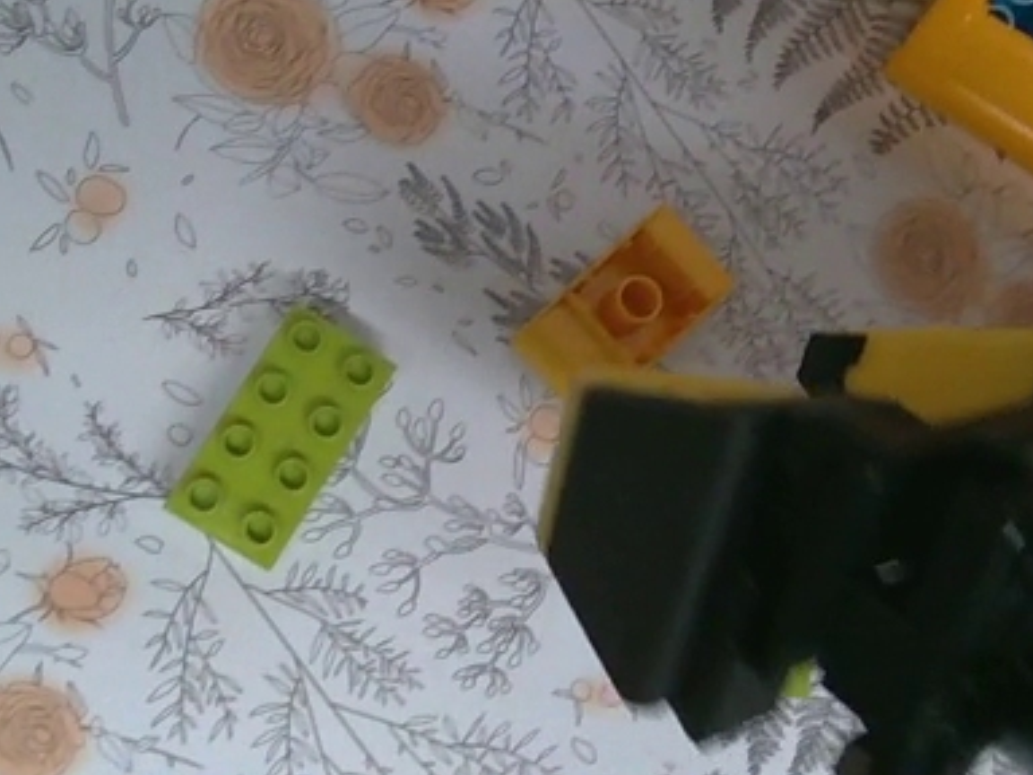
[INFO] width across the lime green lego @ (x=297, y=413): 3.1 cm
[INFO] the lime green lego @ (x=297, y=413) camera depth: 27.2 cm
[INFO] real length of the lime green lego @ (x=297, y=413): 6.3 cm
